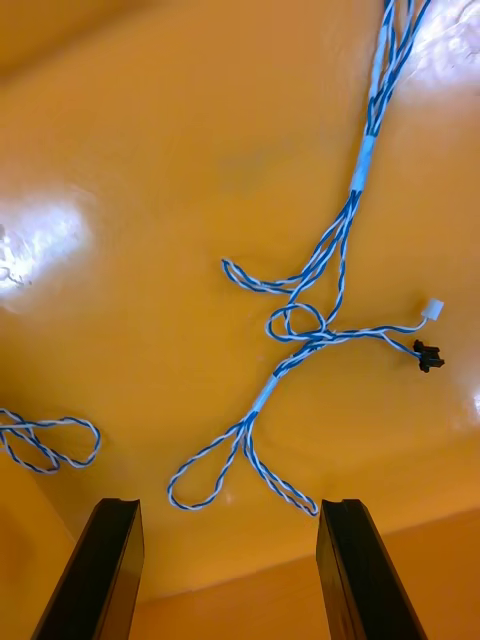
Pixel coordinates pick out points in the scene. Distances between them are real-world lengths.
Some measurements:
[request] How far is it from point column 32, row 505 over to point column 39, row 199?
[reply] About 152 millimetres apart.
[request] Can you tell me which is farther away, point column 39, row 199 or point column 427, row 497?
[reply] Point column 427, row 497, by depth.
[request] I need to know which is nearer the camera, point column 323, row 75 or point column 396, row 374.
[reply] Point column 323, row 75 is closer to the camera.
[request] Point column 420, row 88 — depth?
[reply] Estimated at 144 millimetres.
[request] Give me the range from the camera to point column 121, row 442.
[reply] Depth: 196 millimetres.
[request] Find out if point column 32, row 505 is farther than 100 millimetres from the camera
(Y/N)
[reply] Y
